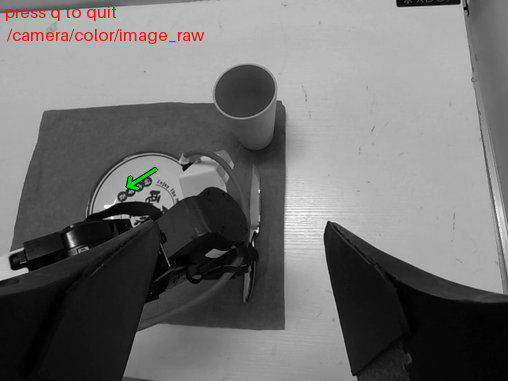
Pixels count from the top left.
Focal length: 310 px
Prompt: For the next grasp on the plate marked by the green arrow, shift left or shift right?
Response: Pretty sure it's left.

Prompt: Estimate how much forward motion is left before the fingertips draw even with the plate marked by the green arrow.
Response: I'd say 26.5 centimeters.

